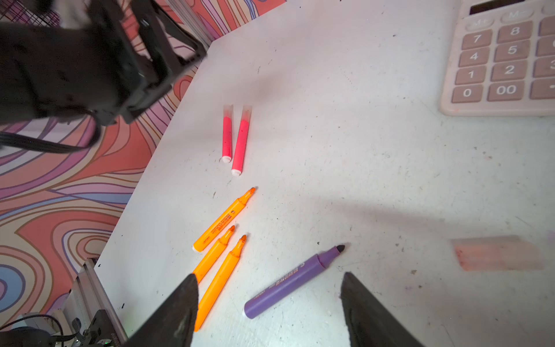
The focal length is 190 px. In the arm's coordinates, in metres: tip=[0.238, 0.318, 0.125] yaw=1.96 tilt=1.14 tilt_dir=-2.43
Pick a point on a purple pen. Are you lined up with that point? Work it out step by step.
Purple pen: at (316, 264)
Going straight down, the gripper lands at: (334, 293)
Offset right in the picture ≈ -0.007 m
Offset up in the picture ≈ 0.021 m
Picture right, in the arm's axes = (cos(yaw), sin(yaw)) = (cos(1.96), sin(1.96)) = (-0.379, 0.925)
Picture up, in the arm's axes = (-sin(yaw), cos(yaw)) = (-0.925, -0.379)
Move = offset right × picture right + offset up × picture up = -0.007 × (-0.379, 0.925) + 0.021 × (-0.925, -0.379) = (-0.017, -0.014) m
Goal = tip + move = (0.238, 0.318) + (-0.017, -0.014) = (0.221, 0.304) m
Distance to move = √((-0.017)² + (-0.014)²) = 0.022 m
Lined up (within 0.02 m)? 0.022 ≥ 0.02, so no
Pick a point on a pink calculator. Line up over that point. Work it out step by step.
Pink calculator: at (482, 57)
Going straight down, the gripper lands at: (334, 293)
Offset right in the picture ≈ 0.166 m
Offset up in the picture ≈ 0.159 m
Picture right, in the arm's axes = (cos(yaw), sin(yaw)) = (cos(1.96), sin(1.96)) = (-0.379, 0.925)
Picture up, in the arm's axes = (-sin(yaw), cos(yaw)) = (-0.925, -0.379)
Move = offset right × picture right + offset up × picture up = 0.166 × (-0.379, 0.925) + 0.159 × (-0.925, -0.379) = (-0.210, 0.093) m
Goal = tip + move = (0.238, 0.318) + (-0.210, 0.093) = (0.028, 0.411) m
Distance to move = √((-0.210)² + 0.093²) = 0.230 m
Lined up already (within 0.02 m)? 0.230 ≥ 0.02, so no
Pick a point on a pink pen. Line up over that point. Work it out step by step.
Pink pen: at (228, 107)
Going straight down, the gripper lands at: (334, 293)
Offset right in the picture ≈ -0.154 m
Offset up in the picture ≈ 0.316 m
Picture right, in the arm's axes = (cos(yaw), sin(yaw)) = (cos(1.96), sin(1.96)) = (-0.379, 0.925)
Picture up, in the arm's axes = (-sin(yaw), cos(yaw)) = (-0.925, -0.379)
Move = offset right × picture right + offset up × picture up = -0.154 × (-0.379, 0.925) + 0.316 × (-0.925, -0.379) = (-0.234, -0.262) m
Goal = tip + move = (0.238, 0.318) + (-0.234, -0.262) = (0.004, 0.056) m
Distance to move = √((-0.234)² + (-0.262)²) = 0.351 m
Lined up already (within 0.02 m)? 0.351 ≥ 0.02, so no
